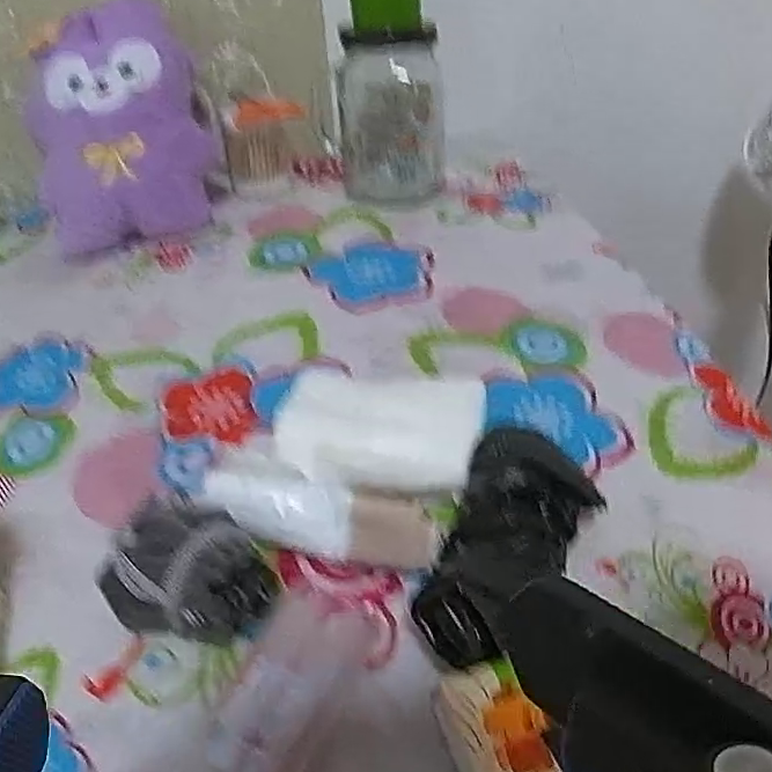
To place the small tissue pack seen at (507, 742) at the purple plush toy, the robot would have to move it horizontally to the left in the image.
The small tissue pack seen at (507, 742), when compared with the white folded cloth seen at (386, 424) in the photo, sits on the right.
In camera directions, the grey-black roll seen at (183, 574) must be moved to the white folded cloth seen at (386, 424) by 0.08 m to the right, 0.06 m up and 0.06 m forward.
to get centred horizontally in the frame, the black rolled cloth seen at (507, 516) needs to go left.
